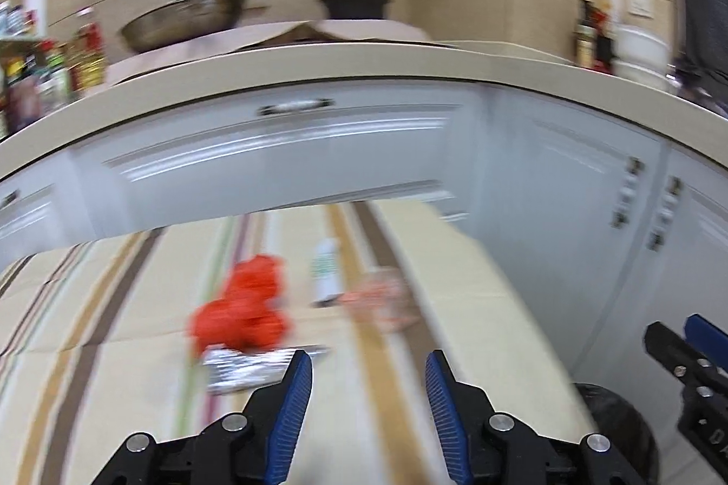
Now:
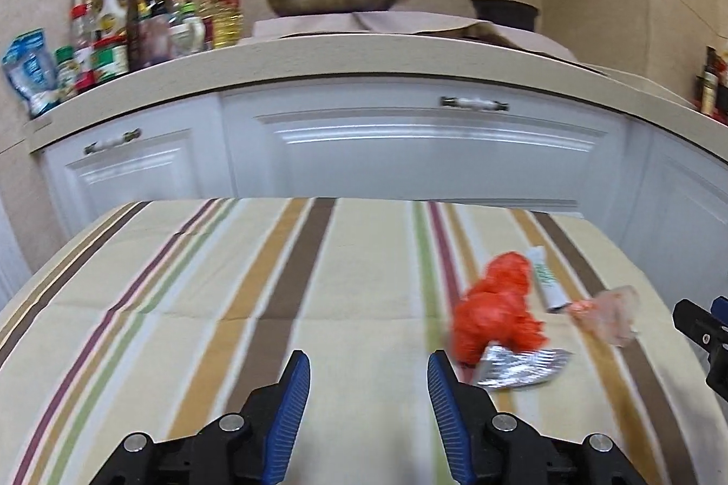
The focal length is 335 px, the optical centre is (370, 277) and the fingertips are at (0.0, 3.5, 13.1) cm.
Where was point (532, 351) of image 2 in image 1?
[271, 350]
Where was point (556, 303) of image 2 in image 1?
[323, 297]
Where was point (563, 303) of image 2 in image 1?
[333, 295]
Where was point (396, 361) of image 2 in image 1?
[161, 371]
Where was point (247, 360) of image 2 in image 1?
[73, 380]
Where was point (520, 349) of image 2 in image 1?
[255, 349]
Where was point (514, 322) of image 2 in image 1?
[243, 324]
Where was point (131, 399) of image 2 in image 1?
[9, 423]
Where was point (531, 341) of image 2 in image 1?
[268, 341]
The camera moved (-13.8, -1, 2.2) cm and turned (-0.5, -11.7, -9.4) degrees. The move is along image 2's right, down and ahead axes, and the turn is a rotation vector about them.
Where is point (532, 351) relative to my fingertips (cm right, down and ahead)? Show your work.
In image 1: (271, 350)
Lens distortion: too large to triangulate
Depth ≈ 20.5 cm
Right of the camera ≈ 11.0 cm
Down from the camera ≈ 5.0 cm
From the fingertips = (right, down, depth) - fingertips = (11.0, 5.0, 20.5) - (0.0, 3.5, 13.1) = (11.0, 1.5, 7.4) cm
Would the fingertips close on that exact spot? no
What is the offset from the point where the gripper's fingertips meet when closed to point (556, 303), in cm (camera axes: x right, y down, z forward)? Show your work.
In image 1: (323, 297)
Lens distortion: too large to triangulate
Depth ≈ 24.7 cm
Right of the camera ≈ 15.5 cm
Down from the camera ≈ 2.2 cm
From the fingertips = (right, down, depth) - fingertips = (15.5, 2.2, 24.7) - (0.0, 3.5, 13.1) = (15.5, -1.3, 11.6) cm
Would the fingertips close on that exact spot? no
